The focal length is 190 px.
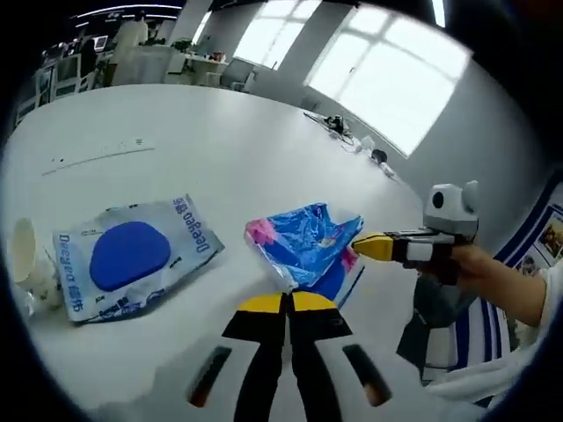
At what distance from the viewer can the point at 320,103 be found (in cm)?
215.3

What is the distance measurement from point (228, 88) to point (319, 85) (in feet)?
4.264

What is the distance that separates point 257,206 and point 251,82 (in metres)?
2.948

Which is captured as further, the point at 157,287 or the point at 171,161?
the point at 171,161

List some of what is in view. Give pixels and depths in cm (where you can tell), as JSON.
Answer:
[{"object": "flat wipes pouch", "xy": [132, 257], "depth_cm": 14.2}, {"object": "white desk", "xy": [176, 141], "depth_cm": 33.3}, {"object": "paper cup", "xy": [25, 255]}]

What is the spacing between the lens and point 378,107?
68.17 inches

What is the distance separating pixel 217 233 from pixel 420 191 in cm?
210.8

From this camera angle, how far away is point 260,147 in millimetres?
477

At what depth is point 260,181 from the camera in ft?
1.210

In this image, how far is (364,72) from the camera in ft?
5.485

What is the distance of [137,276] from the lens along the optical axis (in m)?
0.134

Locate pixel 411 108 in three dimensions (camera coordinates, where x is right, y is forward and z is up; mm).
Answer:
(1363, 1485, 1106)

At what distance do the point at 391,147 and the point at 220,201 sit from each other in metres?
2.063

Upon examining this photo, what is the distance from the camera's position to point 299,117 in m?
0.988

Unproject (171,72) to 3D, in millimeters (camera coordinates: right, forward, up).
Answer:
(-2845, 2922, 3337)

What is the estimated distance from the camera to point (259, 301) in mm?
103

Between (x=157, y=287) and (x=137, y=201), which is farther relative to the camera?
(x=137, y=201)

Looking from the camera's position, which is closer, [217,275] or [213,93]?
[217,275]
